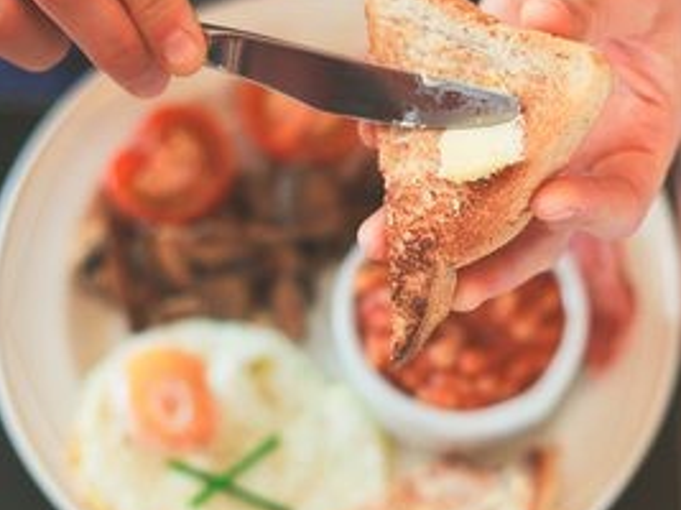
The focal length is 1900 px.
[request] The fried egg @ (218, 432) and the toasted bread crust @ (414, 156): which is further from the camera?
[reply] The fried egg
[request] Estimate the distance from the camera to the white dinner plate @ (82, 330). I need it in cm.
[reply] 74.7 cm
